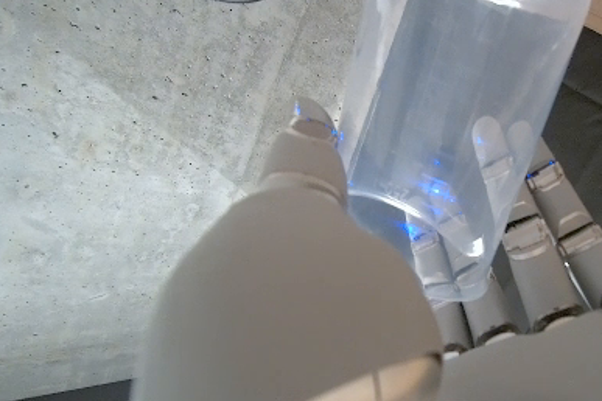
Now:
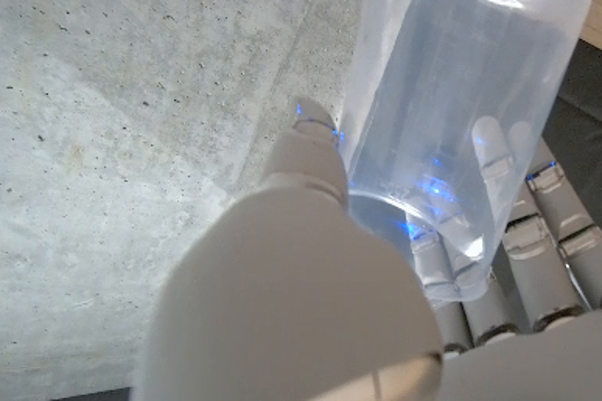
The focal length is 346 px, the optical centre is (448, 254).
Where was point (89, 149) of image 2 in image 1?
[101, 144]
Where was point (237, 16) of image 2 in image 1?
[241, 8]
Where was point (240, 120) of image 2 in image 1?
[246, 112]
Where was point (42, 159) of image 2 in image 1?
[57, 155]
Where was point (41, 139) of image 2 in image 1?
[55, 135]
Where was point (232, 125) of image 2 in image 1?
[238, 117]
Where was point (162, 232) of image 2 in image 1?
[173, 224]
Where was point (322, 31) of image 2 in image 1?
[324, 21]
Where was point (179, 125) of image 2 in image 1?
[187, 118]
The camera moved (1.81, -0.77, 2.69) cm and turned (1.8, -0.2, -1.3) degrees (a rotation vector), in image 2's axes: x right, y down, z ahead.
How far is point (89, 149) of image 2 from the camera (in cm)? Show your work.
Match in image 1: (101, 144)
Lens distortion: small, but non-square pixels can throw off triangulation
Depth by eye: about 75.1 cm
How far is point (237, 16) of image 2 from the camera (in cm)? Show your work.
Match in image 1: (241, 8)
Lens distortion: small, but non-square pixels can throw off triangulation
Depth by eye: about 76.4 cm
